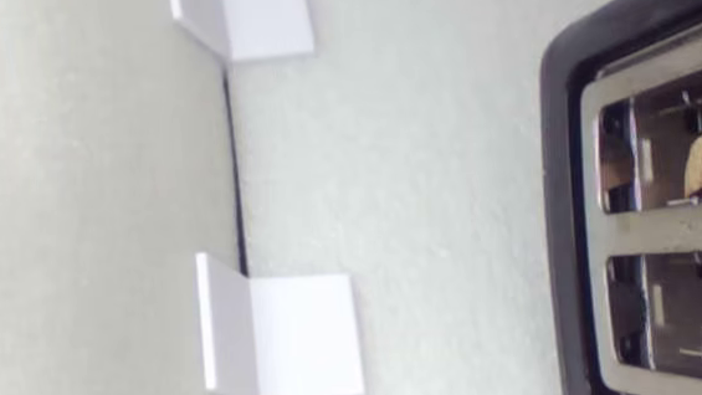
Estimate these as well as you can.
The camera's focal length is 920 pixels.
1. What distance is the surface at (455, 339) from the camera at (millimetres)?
461 millimetres.
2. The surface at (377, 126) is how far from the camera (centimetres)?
50.3 centimetres.
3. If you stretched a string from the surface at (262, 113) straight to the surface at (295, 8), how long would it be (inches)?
2.7 inches.
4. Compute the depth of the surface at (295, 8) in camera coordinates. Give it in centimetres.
52.3 centimetres.
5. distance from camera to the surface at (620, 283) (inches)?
15.8 inches.
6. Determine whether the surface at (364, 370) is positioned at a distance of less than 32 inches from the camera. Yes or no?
Yes.
